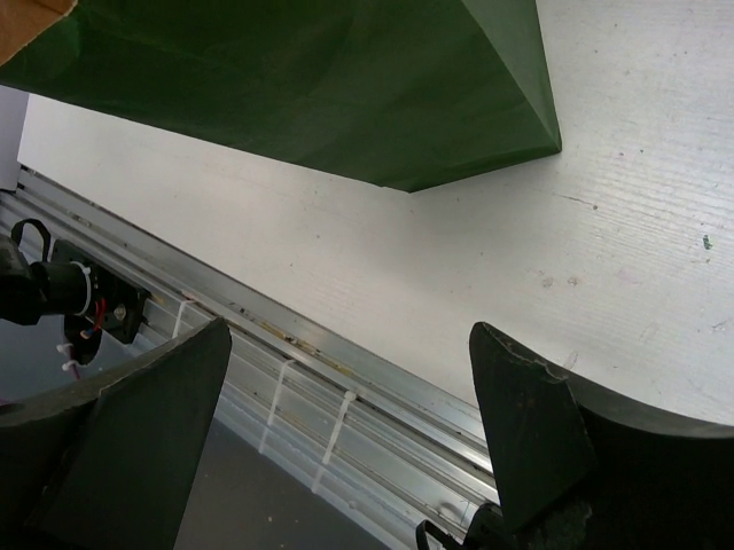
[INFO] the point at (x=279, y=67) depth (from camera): 13.3 centimetres.
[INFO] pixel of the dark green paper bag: (x=344, y=80)
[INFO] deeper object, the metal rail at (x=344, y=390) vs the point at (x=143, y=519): The metal rail at (x=344, y=390).
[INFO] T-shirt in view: No.
